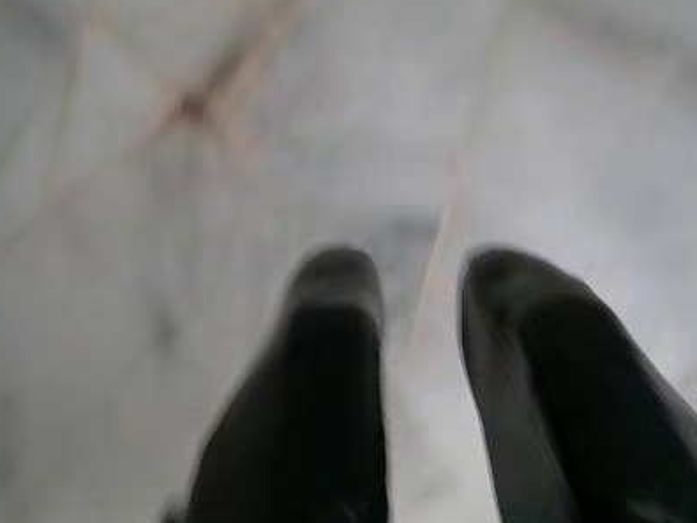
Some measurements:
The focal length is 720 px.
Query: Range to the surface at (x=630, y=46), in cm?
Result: approx. 75.0 cm
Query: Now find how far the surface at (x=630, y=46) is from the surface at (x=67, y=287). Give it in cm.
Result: approx. 62.5 cm
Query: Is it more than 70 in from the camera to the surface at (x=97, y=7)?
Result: no
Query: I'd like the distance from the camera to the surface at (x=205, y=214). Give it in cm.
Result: approx. 68.1 cm
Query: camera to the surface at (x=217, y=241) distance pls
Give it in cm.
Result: approx. 67.8 cm
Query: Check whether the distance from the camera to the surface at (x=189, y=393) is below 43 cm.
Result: no
